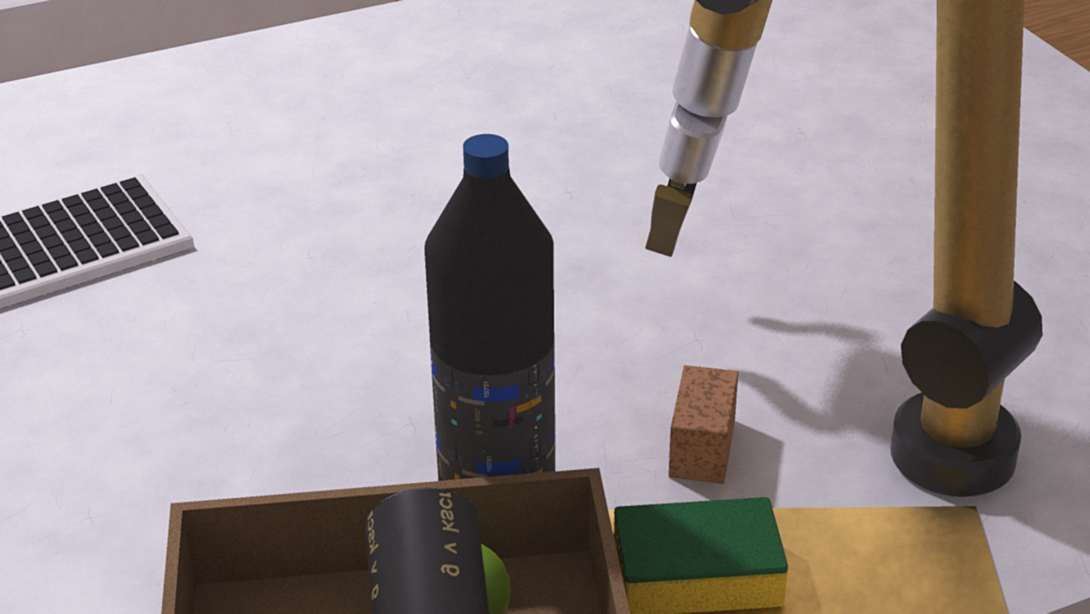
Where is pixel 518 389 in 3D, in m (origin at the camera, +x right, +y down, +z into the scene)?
(-0.018, 0.057, 1.219)

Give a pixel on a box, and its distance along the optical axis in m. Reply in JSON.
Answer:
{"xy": [703, 424], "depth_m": 1.327}

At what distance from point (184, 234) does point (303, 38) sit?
414 millimetres

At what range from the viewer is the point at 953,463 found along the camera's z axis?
1315 millimetres

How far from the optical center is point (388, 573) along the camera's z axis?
1104 millimetres

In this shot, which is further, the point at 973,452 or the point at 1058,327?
the point at 1058,327

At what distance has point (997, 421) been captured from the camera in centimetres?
135.2

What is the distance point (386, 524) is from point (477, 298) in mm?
161

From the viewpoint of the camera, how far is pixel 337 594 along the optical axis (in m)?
1.251

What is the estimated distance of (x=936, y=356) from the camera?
128.0 centimetres

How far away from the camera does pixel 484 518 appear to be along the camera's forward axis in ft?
4.113

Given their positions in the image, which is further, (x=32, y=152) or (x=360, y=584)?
(x=32, y=152)

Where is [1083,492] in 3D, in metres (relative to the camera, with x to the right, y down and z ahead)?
(0.408, 0.140, 1.338)

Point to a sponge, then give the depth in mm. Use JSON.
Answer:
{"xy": [701, 555], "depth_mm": 1227}

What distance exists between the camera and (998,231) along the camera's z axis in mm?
1226

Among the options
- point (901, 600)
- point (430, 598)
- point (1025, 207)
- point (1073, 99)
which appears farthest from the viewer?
point (1073, 99)

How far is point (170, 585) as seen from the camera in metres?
1.159

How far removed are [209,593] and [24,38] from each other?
137.5 cm

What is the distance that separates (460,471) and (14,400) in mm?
412
